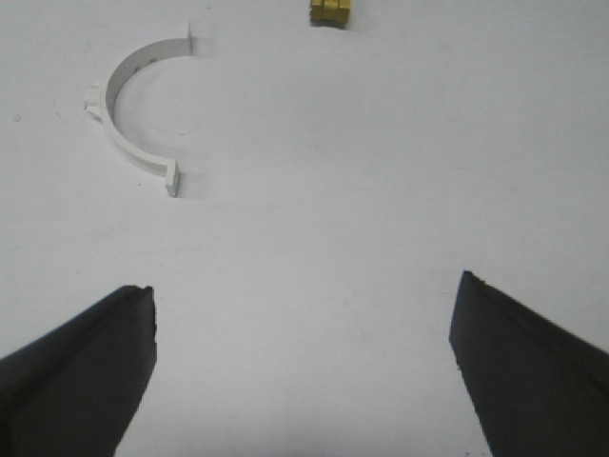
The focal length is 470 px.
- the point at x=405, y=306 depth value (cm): 32.1
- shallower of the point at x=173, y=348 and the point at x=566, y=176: point at x=173, y=348
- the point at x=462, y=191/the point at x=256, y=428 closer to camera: point at x=256, y=428
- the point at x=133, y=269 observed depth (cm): 31.5
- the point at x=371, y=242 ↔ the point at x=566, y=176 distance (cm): 17.2
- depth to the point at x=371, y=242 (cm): 33.9
